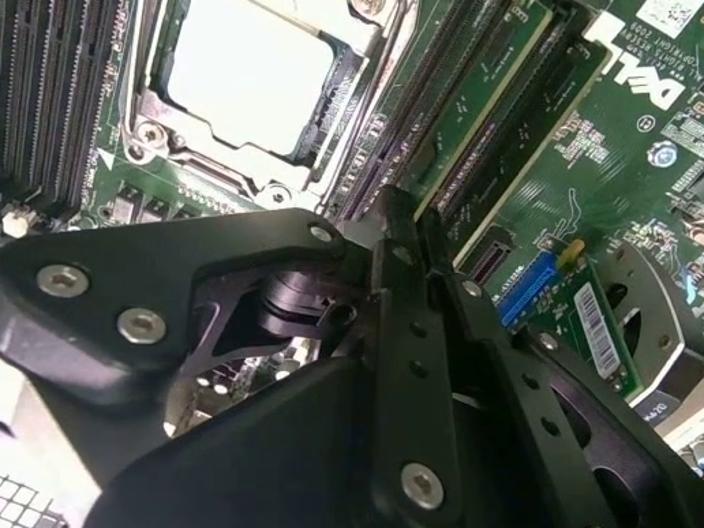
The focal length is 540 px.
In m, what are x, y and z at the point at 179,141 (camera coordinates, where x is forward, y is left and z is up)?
(0.179, 0.057, 0.041)

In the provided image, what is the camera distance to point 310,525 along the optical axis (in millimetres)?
62

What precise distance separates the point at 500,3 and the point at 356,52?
4.1cm

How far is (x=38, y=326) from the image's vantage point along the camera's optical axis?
0.067m

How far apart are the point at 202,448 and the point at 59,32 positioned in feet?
0.506

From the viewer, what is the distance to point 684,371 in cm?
12.0

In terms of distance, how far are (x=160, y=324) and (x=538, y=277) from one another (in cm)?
13.9

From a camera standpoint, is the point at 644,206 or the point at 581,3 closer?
the point at 581,3

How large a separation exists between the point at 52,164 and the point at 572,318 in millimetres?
181

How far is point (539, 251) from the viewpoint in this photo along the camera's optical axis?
184 mm

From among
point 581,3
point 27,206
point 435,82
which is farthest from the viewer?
point 27,206

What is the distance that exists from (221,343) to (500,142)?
0.105 m

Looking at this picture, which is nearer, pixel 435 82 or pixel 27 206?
pixel 435 82

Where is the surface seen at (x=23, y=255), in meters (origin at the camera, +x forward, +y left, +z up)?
(0.075, 0.045, 0.001)

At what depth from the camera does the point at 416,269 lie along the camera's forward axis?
0.413 ft

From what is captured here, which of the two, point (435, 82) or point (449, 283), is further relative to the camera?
point (435, 82)

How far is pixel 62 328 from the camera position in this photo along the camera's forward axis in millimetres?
68

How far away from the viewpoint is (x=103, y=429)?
6.9 cm

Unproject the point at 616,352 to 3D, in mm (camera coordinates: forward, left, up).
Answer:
(131, -65, -22)

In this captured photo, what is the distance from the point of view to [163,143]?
0.585 feet

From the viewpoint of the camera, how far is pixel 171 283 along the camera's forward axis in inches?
3.26

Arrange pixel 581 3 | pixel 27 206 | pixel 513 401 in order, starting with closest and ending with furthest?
pixel 513 401 → pixel 581 3 → pixel 27 206

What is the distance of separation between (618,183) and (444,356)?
10.8 cm
